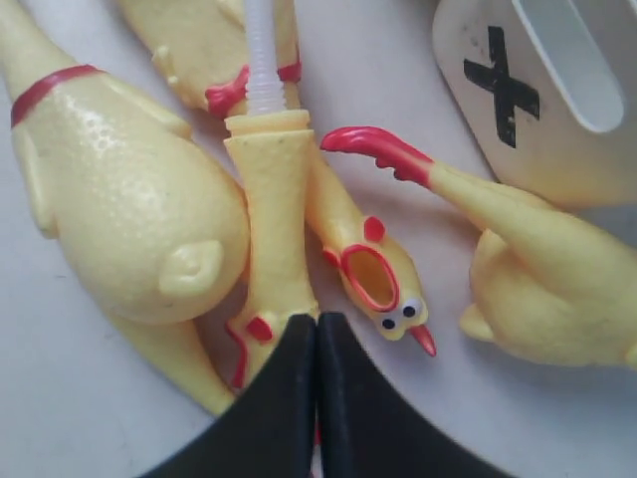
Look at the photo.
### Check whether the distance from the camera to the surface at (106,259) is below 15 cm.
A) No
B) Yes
A

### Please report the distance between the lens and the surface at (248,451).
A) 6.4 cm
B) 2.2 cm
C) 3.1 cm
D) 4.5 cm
A

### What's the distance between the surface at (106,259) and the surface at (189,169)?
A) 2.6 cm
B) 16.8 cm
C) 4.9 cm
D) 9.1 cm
C

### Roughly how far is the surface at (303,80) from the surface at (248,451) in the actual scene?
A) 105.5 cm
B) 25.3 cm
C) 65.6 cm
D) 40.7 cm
B

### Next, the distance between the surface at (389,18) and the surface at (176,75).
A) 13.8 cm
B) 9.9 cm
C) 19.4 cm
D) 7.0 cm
A

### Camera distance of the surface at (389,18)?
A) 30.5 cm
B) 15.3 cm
A

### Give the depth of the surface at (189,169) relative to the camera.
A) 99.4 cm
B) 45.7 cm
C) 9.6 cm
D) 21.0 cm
D

